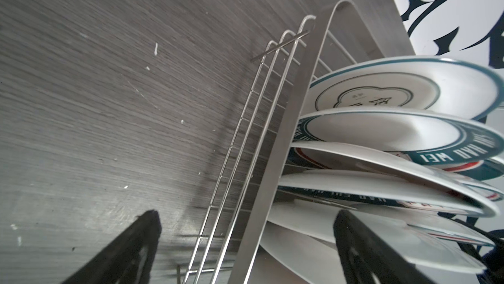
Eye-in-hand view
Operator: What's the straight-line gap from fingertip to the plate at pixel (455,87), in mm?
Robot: 183
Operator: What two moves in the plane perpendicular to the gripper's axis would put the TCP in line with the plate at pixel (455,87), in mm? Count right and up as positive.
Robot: 163, 39
